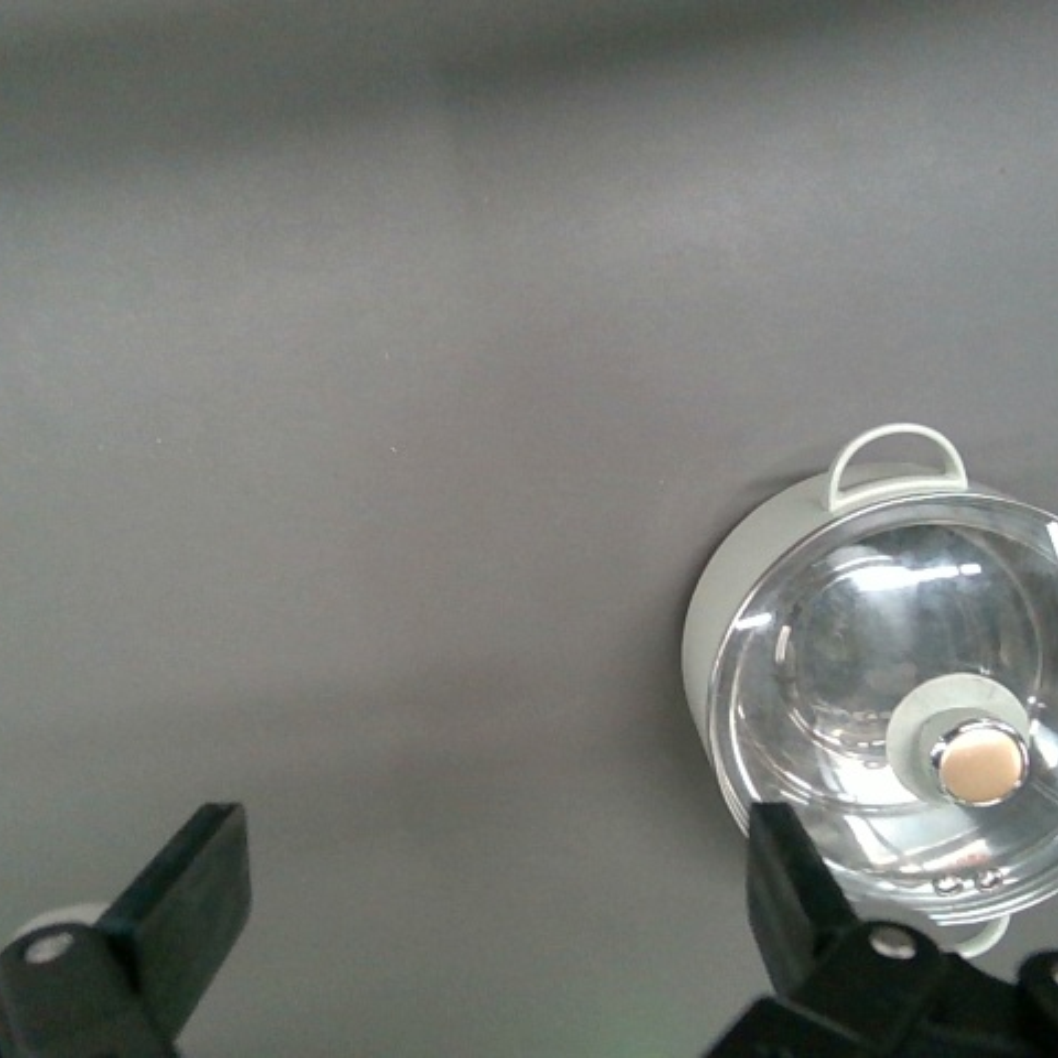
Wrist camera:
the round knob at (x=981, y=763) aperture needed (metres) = 0.041
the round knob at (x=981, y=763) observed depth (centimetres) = 39.2
